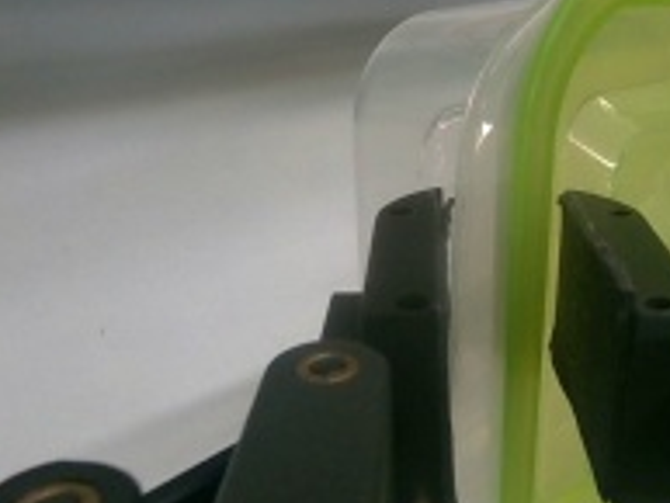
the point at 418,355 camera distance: 8 cm
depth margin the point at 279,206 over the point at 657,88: 8 cm
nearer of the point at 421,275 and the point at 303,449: the point at 303,449
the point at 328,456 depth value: 6 cm
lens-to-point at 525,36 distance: 10 cm
